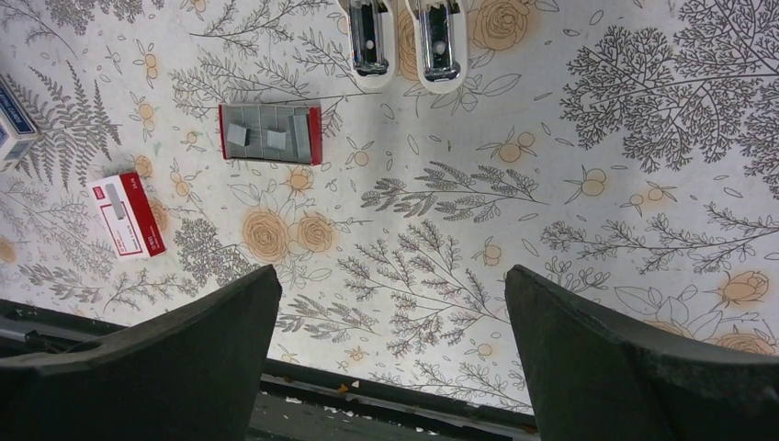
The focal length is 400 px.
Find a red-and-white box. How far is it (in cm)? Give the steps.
Pixel: (118, 193)
Endpoints: (111, 176), (141, 257)
Apparent size = √((141 - 111)² + (257 - 176)²) = 86 px
Physical size ≈ 6.6 cm
Distance = focal length · physical size / apparent size = 400 · 6.6 / 86 = 30.7 cm
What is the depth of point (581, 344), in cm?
8.9
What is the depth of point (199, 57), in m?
0.264
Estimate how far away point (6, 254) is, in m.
0.400
